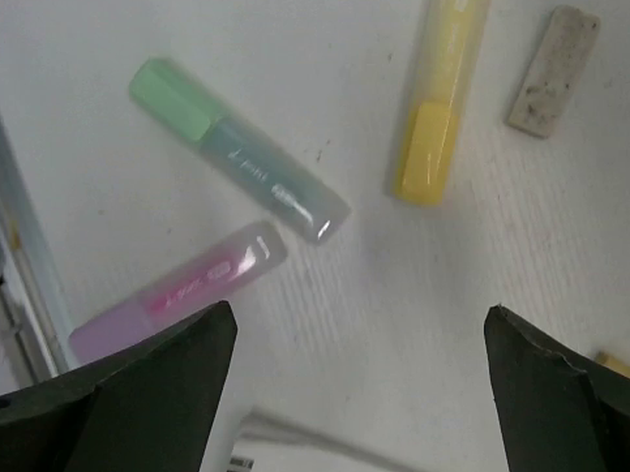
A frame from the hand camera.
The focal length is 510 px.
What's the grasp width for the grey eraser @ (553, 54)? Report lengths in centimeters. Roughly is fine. approximately 2 cm
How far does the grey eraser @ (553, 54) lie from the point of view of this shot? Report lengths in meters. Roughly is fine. approximately 0.22 m
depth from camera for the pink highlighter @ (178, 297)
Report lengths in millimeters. approximately 249 mm
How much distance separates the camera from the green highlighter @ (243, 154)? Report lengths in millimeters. approximately 236 mm
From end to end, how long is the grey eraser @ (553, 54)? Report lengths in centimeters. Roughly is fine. approximately 5 cm
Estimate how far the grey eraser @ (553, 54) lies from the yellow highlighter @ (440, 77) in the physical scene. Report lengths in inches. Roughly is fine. approximately 2 in
